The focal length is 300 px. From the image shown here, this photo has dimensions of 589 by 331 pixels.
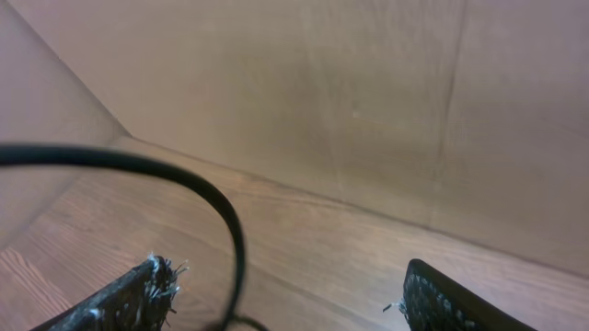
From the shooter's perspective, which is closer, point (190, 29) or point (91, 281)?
point (190, 29)

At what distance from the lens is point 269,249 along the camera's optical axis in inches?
20.76

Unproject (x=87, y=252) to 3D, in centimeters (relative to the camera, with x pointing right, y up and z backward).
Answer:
(-44.4, -19.3, -64.4)

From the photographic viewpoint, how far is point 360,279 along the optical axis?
0.453m

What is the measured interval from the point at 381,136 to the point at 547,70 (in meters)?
0.170

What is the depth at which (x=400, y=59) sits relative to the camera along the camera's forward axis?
276 mm

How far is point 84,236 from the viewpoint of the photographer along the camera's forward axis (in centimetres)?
67.8

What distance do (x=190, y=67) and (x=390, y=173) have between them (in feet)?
1.103

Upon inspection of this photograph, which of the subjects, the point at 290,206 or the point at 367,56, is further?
the point at 290,206

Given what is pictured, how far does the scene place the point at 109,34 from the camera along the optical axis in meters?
0.499

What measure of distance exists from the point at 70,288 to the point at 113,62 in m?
0.460

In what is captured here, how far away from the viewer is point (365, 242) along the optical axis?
0.487m

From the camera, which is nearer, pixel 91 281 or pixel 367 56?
pixel 367 56

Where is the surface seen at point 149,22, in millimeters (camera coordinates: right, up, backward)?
(-201, 200, -419)

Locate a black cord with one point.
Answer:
[233,228]

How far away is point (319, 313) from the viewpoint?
43.7cm

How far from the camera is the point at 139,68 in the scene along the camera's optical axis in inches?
21.23

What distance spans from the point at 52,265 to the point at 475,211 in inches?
32.33
